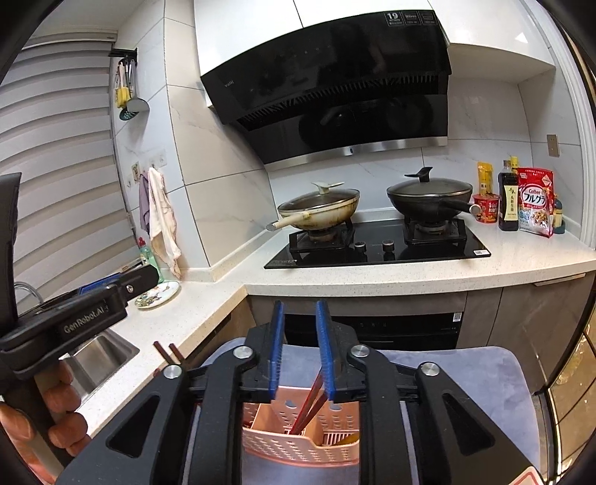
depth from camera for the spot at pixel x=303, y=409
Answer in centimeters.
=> Approximately 21.8 cm.
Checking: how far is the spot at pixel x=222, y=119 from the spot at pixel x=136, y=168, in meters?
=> Approximately 0.419 m.
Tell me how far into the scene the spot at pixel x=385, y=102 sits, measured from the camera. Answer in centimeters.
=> Approximately 71.3 cm.
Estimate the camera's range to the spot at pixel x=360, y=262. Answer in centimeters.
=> Approximately 68.5 cm.
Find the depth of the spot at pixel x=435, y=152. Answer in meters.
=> Approximately 0.854 m.
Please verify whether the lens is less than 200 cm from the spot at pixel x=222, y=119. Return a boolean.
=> True
